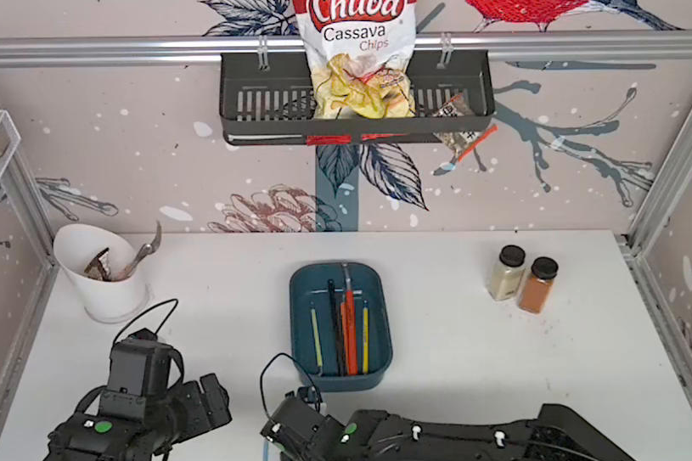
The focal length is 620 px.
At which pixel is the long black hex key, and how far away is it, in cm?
(330, 282), 113.1 cm
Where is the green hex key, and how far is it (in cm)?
(317, 329), 109.7 cm
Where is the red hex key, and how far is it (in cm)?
(351, 301), 110.9 cm
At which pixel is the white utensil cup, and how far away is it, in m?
(108, 301), 1.072 m
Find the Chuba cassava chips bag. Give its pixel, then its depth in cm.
(356, 15), 82.3 cm
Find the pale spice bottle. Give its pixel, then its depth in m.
(506, 276), 1.087 m
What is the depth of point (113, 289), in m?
1.071
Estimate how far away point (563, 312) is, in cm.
112.6
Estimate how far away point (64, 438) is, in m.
0.581
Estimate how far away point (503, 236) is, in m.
1.230
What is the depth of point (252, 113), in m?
0.948
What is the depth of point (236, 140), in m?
0.931
